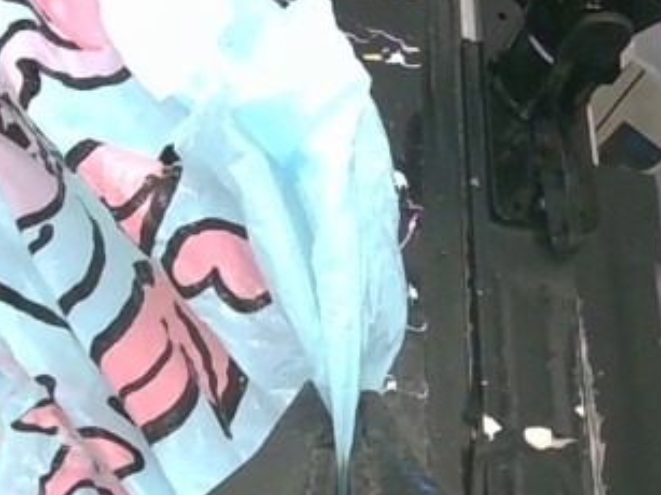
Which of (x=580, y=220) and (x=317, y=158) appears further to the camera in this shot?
(x=580, y=220)

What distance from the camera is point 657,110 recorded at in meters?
0.619

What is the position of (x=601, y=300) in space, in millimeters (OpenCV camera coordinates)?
(163, 32, 553)

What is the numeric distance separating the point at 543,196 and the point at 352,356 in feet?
1.493

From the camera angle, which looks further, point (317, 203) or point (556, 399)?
point (556, 399)

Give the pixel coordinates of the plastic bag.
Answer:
(128,203)

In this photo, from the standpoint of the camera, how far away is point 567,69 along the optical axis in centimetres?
52.3

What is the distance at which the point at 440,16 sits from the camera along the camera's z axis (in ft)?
2.054

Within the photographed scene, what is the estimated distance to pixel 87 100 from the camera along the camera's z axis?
0.185m

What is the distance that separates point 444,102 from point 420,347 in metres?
0.165

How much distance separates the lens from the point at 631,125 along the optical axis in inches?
23.97

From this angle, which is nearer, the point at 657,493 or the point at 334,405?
the point at 334,405

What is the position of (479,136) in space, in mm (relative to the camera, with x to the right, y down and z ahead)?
(92, -68, 580)

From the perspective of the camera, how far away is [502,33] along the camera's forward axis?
60.8 centimetres

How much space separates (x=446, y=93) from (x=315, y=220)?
46.4cm

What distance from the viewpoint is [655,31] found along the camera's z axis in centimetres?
65.7

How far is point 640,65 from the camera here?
2.102ft

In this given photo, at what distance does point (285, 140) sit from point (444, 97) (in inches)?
17.78
